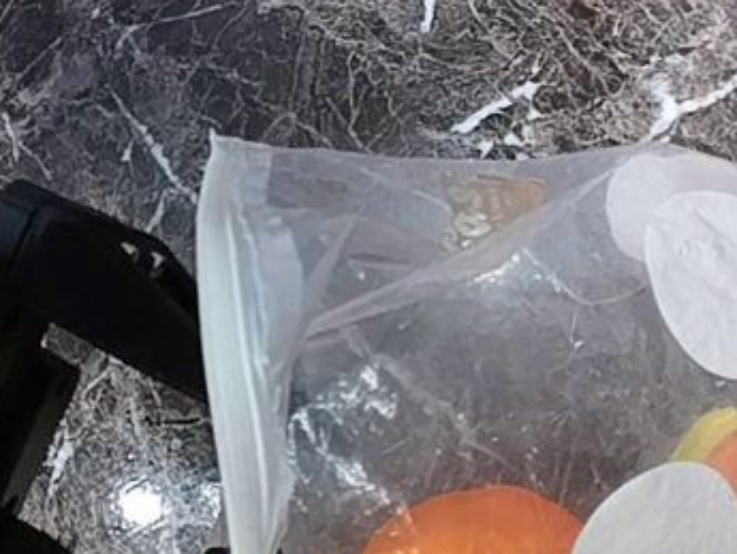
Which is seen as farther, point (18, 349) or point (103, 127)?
point (103, 127)

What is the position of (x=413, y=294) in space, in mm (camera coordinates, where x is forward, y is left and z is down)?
(245, -15, 6)

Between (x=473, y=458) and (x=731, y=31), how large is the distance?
189 millimetres

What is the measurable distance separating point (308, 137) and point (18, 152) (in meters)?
0.190

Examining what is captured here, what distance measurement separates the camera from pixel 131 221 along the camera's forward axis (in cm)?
32.8

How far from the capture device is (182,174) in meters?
0.327

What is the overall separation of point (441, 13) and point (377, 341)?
15.5cm

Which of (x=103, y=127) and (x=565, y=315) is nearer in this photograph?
(x=565, y=315)

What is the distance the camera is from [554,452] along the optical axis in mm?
229

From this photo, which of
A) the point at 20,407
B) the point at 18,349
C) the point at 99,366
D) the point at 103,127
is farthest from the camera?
the point at 103,127

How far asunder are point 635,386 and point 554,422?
0.029 meters

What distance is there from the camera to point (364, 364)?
9.49 inches

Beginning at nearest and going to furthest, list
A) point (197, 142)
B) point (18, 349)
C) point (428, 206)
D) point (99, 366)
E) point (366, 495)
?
point (18, 349) → point (366, 495) → point (428, 206) → point (99, 366) → point (197, 142)

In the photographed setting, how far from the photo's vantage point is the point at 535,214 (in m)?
0.257

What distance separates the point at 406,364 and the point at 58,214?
0.141m

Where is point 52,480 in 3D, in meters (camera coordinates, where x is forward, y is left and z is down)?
(0.291, 0.135, 0.092)

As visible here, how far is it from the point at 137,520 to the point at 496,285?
0.164m

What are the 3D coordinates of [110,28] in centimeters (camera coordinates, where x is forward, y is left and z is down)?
(39.2, 15.0, -14.5)

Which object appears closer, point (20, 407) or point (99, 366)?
point (20, 407)

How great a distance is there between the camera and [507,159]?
27.1cm

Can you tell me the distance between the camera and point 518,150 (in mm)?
271

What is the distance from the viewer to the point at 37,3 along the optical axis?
0.435 m

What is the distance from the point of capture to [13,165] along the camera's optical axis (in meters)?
0.378
